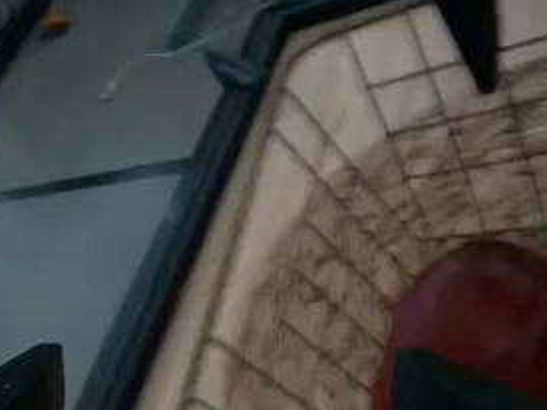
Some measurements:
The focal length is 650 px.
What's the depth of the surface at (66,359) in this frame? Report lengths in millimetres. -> roughly 1777 mm
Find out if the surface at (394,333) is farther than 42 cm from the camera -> no
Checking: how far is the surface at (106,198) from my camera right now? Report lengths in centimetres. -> roughly 226.5 cm
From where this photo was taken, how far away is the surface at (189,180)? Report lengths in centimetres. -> roughly 51.7 cm
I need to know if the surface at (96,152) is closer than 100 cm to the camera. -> no
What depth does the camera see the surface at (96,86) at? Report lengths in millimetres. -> roughly 2925 mm
